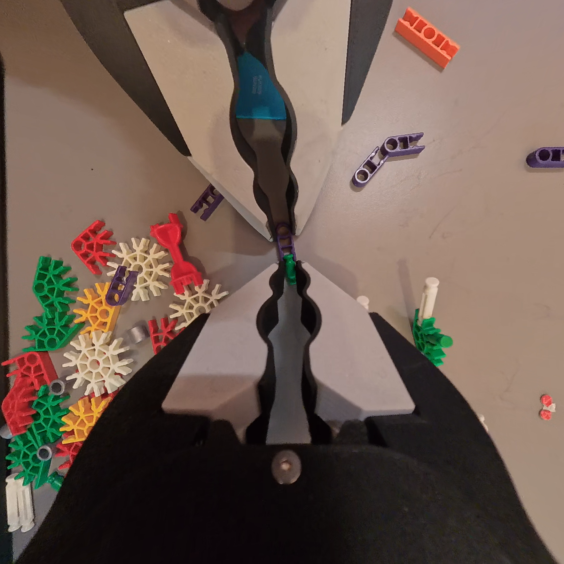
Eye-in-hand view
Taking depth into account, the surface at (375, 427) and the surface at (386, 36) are 20.9 cm apart.
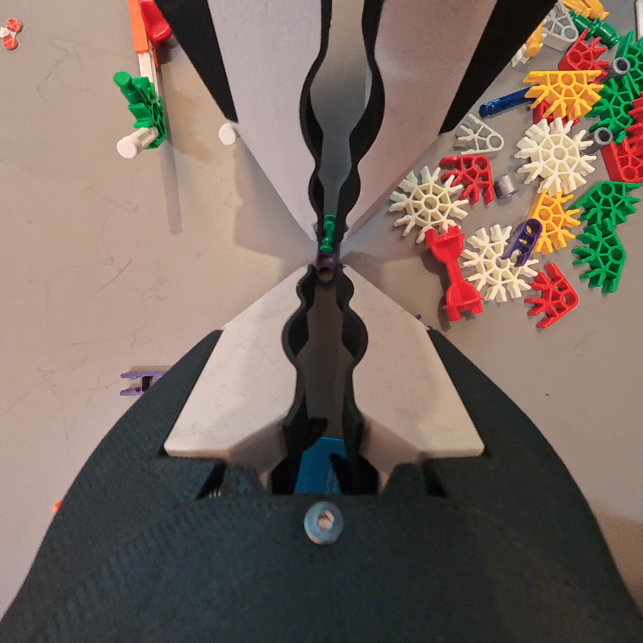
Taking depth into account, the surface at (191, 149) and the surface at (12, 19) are 10.4 cm apart.
